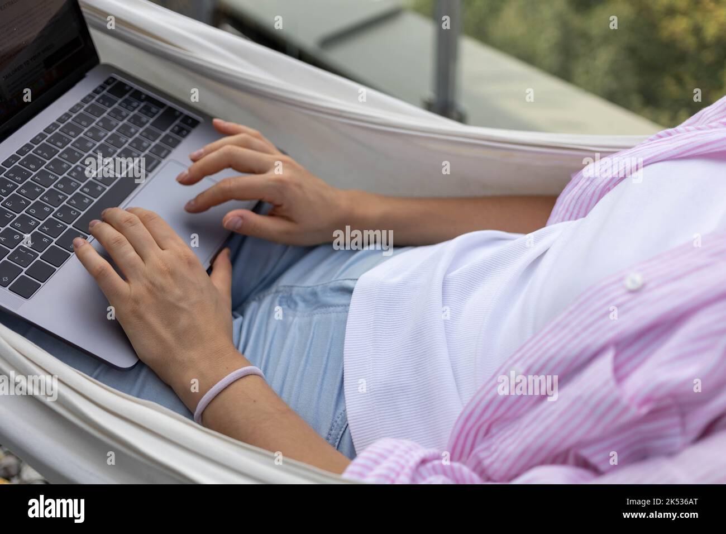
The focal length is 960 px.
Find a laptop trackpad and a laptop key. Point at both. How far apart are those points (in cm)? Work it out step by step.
Laptop trackpad: pixel (178, 219), depth ~ 96.8 cm
Laptop key: pixel (106, 201), depth ~ 93.9 cm
Gap in the image plane ~ 6.6 cm
Depth gap = 96.8 - 93.9 = 2.9 cm
Total distance = sqrt(gap in the image plane**2 + depth gap**2) = sqrt(6.6**2 + 2.9**2) = 7.2 cm
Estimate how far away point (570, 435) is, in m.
0.75
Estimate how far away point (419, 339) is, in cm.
87.2
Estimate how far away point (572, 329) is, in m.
0.76
